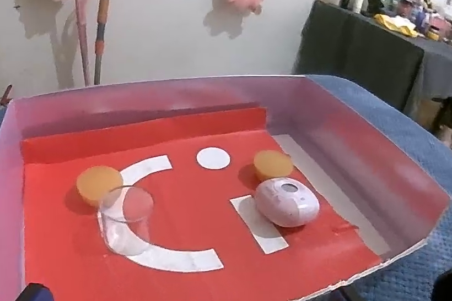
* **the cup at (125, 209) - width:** 0.037m
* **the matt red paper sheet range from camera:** 0.224m
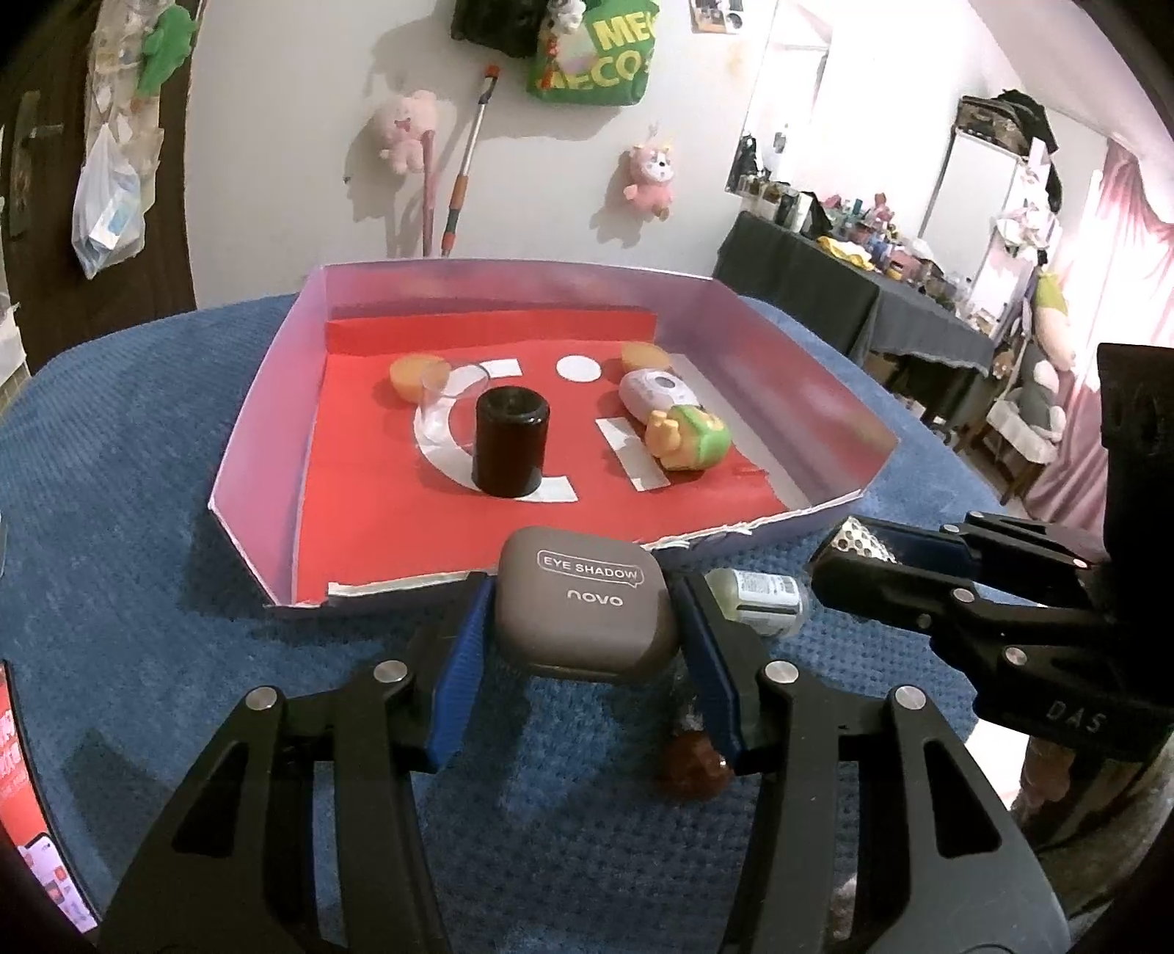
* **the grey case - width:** 0.046m
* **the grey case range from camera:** 0.109m
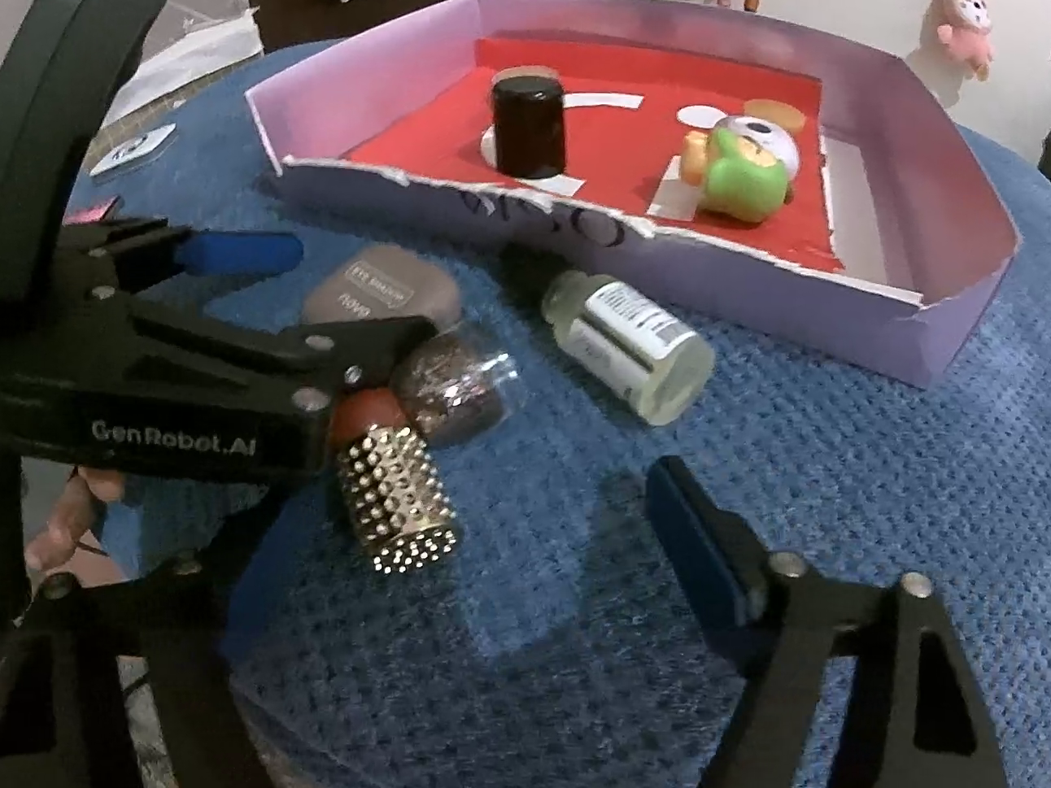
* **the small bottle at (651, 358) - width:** 0.027m
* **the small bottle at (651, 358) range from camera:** 0.125m
